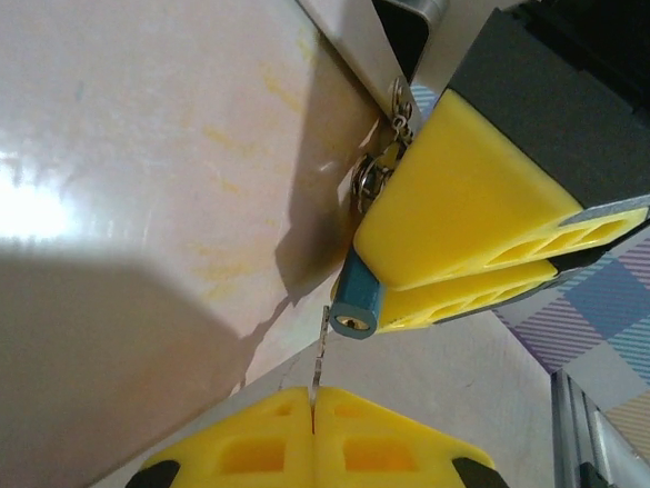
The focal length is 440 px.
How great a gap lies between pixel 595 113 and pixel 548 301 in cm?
65.8

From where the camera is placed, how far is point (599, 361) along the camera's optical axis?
2.149 feet

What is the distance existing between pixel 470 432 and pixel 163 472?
366 millimetres

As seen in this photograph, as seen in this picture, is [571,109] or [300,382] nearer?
[571,109]

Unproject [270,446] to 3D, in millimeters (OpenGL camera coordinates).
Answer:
(-9, -33, -71)

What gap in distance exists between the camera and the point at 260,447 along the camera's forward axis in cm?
7.1

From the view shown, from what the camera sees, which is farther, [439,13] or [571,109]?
[439,13]

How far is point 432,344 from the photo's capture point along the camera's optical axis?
1.426 feet

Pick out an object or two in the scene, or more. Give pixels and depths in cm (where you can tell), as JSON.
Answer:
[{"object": "padlock", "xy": [356, 302], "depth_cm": 8.9}, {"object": "thin metal key", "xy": [322, 336]}]

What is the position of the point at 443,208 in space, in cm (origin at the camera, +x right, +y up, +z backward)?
(2.2, 0.7, -8.3)

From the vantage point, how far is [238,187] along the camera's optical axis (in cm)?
7.0

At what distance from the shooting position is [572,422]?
552 mm

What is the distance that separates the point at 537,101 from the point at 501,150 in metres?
0.016

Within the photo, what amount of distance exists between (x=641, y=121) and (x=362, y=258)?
63 millimetres

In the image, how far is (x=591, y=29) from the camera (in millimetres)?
104

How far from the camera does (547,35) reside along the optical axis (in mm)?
101

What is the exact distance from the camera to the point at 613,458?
55.6 centimetres

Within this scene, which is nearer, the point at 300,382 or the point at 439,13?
the point at 439,13
